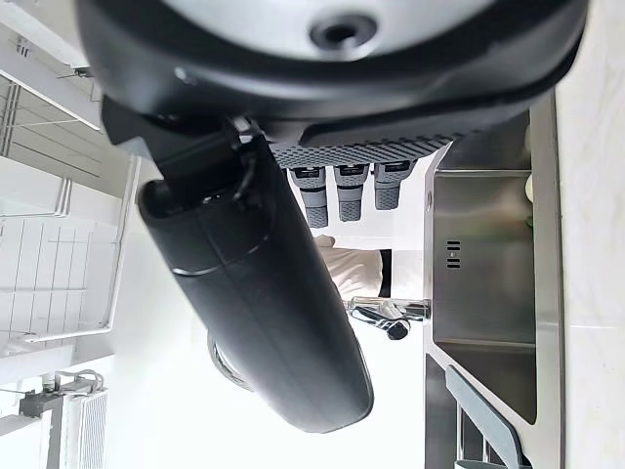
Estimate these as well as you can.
between pixel (330, 372) and pixel (601, 16) which is further from camera

pixel (601, 16)

Compare the depth of pixel (581, 423) and pixel (555, 281). Which is farther?

pixel (555, 281)

Could you estimate how far pixel (456, 231) is from the camera? Answer in inches. Leave out the unit.

19.3

How far does pixel (284, 184) lie from the point of view of this shot? Answer in inches. Leave out the unit.

2.4

